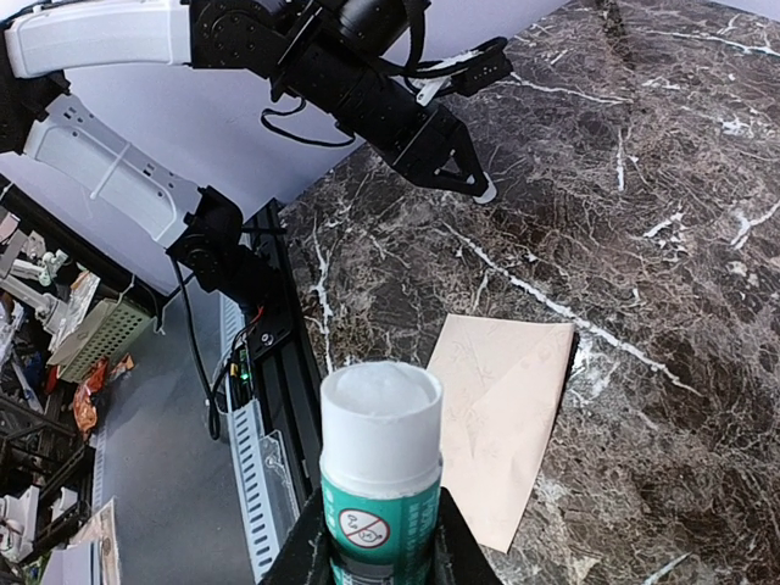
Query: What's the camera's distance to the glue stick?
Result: That's 6.3 cm.
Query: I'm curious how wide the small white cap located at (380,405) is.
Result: Maybe 1.9 cm.
